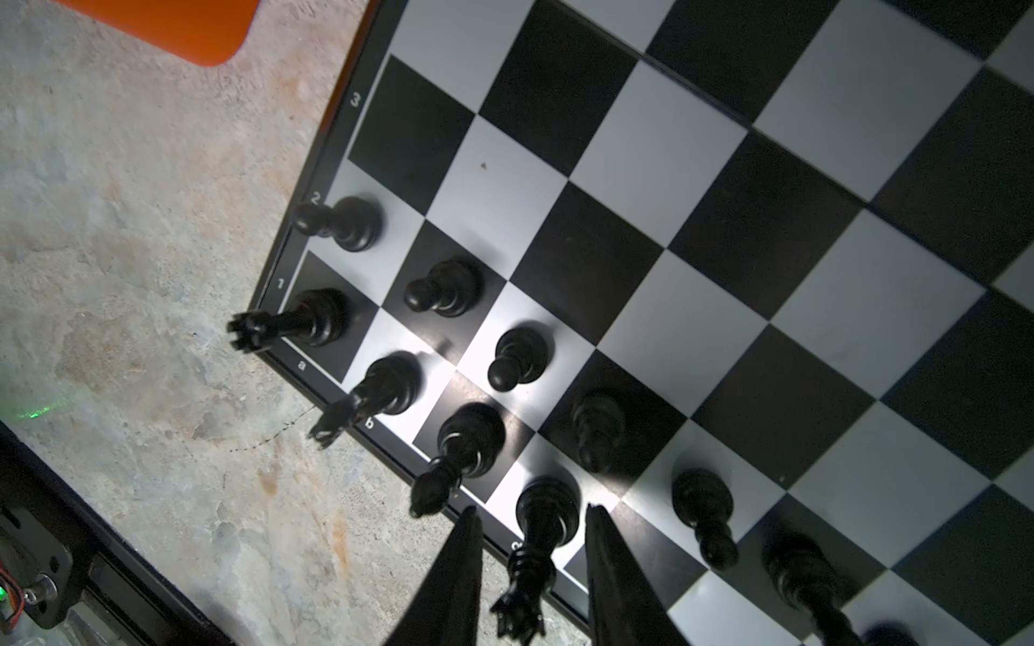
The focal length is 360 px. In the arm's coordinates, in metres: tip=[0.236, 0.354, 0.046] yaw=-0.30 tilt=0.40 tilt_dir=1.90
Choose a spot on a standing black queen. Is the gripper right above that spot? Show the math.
Standing black queen: at (526, 564)
Spot straight below the gripper: (531, 513)
Offset right in the image ≈ 0.001 m
Offset up in the image ≈ -0.004 m
Image right, in the arm's axes = (cos(yaw), sin(yaw)) = (cos(-0.30), sin(-0.30)) = (0.955, -0.296)
Image up, in the arm's axes = (-sin(yaw), cos(yaw)) = (0.296, 0.955)
Move = offset right * image right + offset up * image up = 0.001 * (0.955, -0.296) + (-0.004) * (0.296, 0.955) = (0.000, -0.004) m
New position = tip + move = (0.236, 0.354) + (0.000, -0.004) = (0.236, 0.350) m
Distance to move = sqrt(0.000^2 + (-0.004)^2) = 0.004 m
Lined up (within 0.02 m)? 0.004 < 0.02, so yes
